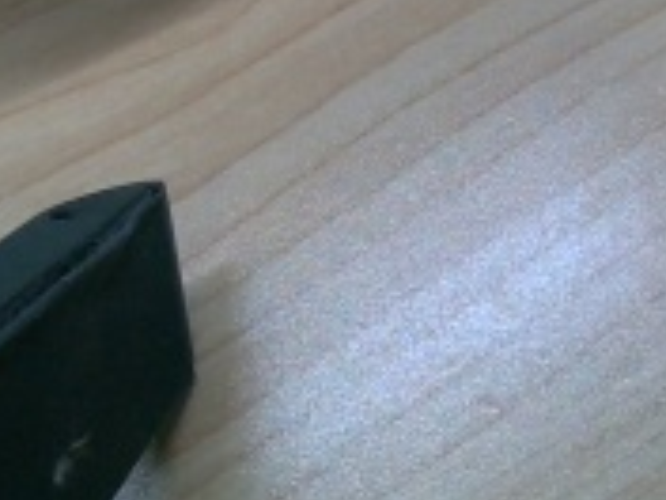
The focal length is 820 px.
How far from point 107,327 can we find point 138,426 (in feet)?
0.037

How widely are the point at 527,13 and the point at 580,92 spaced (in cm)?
1.5

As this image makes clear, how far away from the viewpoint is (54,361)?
74mm

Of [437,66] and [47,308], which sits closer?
[47,308]

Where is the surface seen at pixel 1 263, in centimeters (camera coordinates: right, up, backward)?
(-2.7, -0.1, -7.8)

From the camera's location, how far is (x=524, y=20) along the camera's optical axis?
0.373 ft

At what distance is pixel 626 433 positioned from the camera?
90 mm

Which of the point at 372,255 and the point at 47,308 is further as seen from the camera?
the point at 372,255

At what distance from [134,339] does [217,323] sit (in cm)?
2.2

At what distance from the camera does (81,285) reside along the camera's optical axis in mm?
77

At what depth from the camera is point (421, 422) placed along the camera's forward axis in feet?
0.314

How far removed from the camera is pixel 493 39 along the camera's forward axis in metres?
0.113

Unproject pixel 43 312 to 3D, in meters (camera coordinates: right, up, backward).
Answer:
(-0.022, -0.005, -0.073)

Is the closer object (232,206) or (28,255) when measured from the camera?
(28,255)

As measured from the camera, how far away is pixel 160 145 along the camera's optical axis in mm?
116

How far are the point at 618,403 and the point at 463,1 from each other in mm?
61

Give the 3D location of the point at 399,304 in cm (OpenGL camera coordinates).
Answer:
(0.8, -0.7, -10.2)

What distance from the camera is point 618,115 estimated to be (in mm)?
105

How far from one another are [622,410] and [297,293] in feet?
0.137

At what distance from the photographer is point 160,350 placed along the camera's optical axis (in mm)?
88

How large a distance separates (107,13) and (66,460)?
73 millimetres
